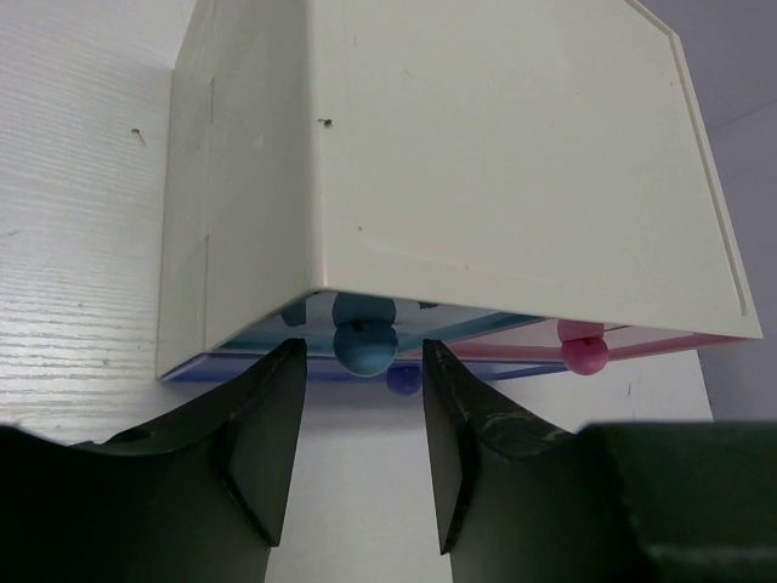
<question>Let me know the depth of the white plastic box @ (494,163). No need to be exact. Tell me briefly.</question>
<answer>Around 14 centimeters.</answer>
<question>Would the tool's pointing direction hit within 2 centimeters of the white plastic box @ (494,163)? (yes/no)</question>
<answer>no</answer>
